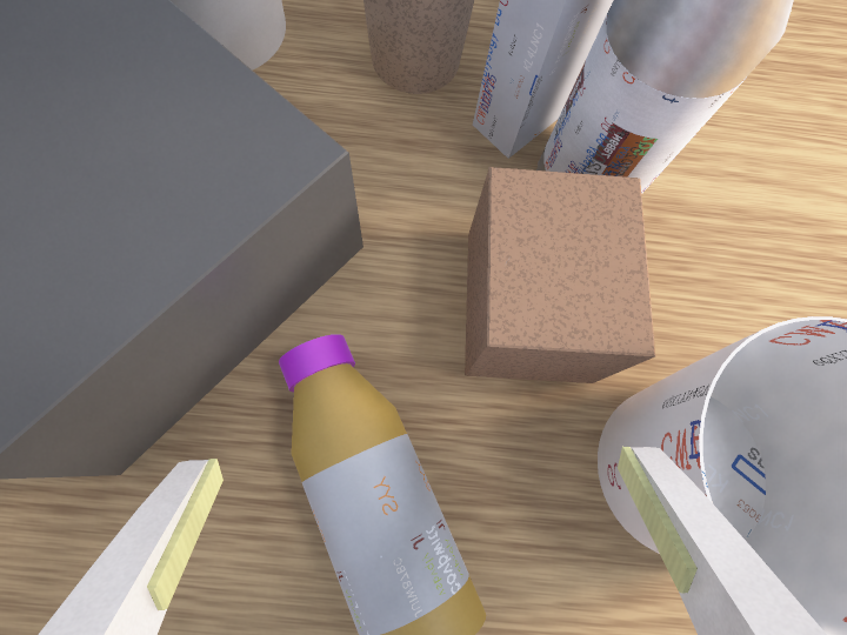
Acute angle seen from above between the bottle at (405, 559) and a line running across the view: 65°
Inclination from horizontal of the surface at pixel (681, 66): 90°
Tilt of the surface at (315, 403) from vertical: 61°
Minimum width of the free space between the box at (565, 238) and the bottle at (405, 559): 1.5 inches
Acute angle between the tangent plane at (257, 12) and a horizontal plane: 88°
